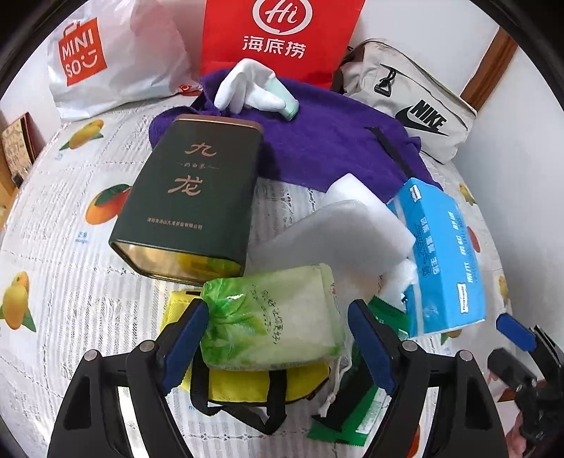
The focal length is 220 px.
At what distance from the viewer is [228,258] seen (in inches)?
4.02

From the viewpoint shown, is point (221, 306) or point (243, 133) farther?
point (243, 133)

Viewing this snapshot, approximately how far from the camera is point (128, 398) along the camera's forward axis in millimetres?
96

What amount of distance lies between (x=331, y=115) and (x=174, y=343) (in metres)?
0.367

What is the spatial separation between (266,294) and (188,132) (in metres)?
0.124

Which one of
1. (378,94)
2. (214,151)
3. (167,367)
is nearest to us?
(167,367)

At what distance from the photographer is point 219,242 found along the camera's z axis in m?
0.103

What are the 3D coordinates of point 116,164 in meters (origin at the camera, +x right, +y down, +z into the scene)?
(-0.179, -0.089, 0.178)

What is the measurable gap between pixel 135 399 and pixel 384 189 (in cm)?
25.6

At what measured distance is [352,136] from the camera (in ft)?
0.918

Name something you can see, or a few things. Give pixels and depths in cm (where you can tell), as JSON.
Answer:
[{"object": "dark green tin", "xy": [191, 200], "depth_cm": 10.8}, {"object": "fruit-print tablecloth", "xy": [70, 246]}, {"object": "purple garment", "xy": [324, 141], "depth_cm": 25.8}, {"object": "yellow bag", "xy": [246, 381], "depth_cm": 11.0}, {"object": "green-and-white soft pack", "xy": [271, 320], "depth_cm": 10.8}, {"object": "blue tissue pack", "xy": [443, 260], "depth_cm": 14.8}]

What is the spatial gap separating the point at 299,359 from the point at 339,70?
46.4 centimetres

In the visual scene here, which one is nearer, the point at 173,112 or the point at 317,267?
the point at 317,267

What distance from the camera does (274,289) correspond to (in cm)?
11.5

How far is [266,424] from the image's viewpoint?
106mm

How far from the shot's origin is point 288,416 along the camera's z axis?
118 millimetres

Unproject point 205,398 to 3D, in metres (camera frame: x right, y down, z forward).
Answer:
(-0.041, 0.087, 0.094)

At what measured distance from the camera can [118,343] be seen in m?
0.113
